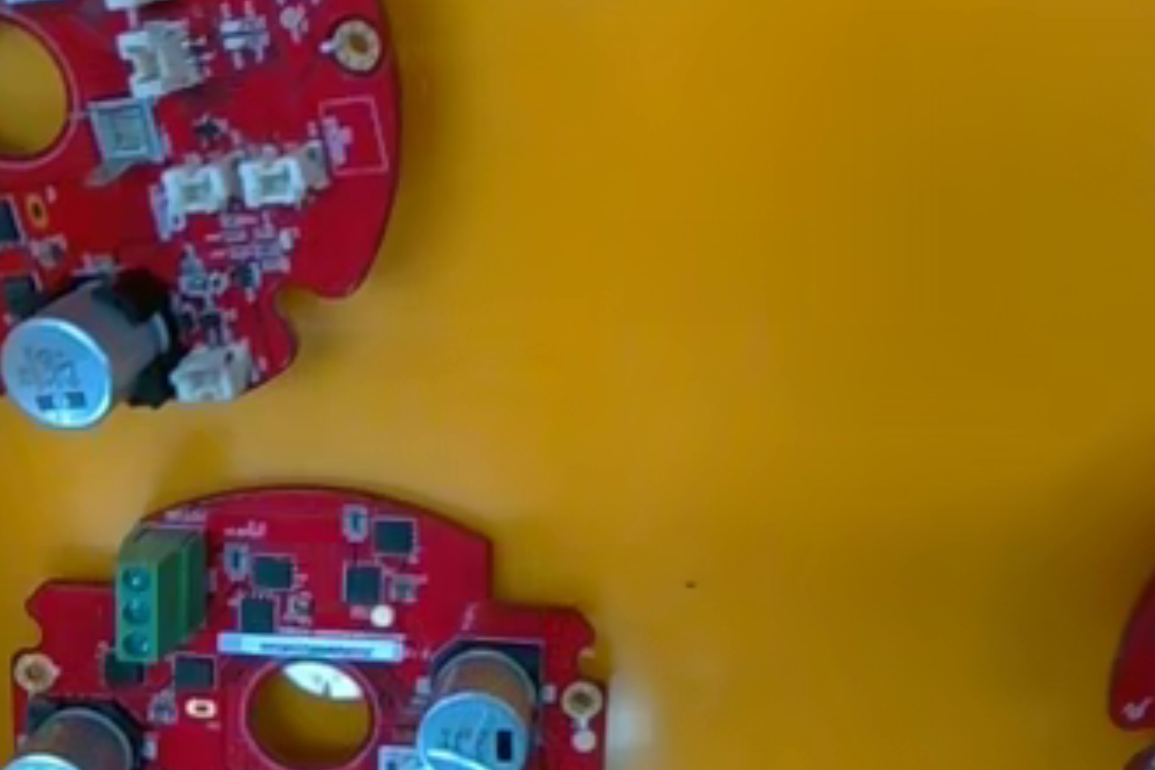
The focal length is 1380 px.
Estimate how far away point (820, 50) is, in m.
0.188
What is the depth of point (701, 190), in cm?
19.4
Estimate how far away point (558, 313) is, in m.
0.200
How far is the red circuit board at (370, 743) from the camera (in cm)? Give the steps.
Real size ≈ 9.1 cm
Opposite edges: (15, 723), (602, 757)
Apparent size = √((602 − 15)² + (757 − 723)²) = 588 px
Distance = focal length × real size ÷ apparent size = 1380 × 9.1 ÷ 588 = 21.4 cm
